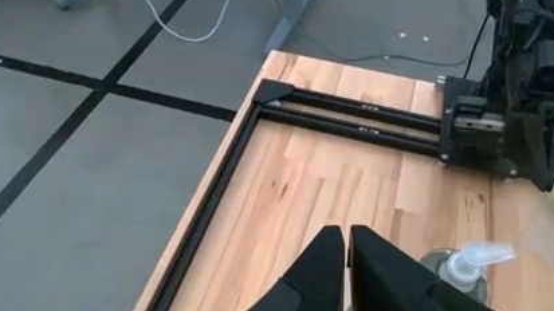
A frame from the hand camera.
[request] Please report the distance between the lens and the point at (x=444, y=59).
[1] 8 feet
[2] 17 feet
[3] 3 feet
[reply] [1] 8 feet
[request] Please report the distance between the lens and the point at (x=105, y=63).
[1] 7 feet
[2] 4 feet
[reply] [1] 7 feet
[request] Please report the distance between the lens and the point at (x=14, y=89).
[1] 7 feet
[2] 4 feet
[reply] [1] 7 feet
[request] Please report the distance between the lens and the point at (x=70, y=296).
[1] 5 feet
[2] 2 feet
[3] 3 feet
[4] 7 feet
[reply] [1] 5 feet
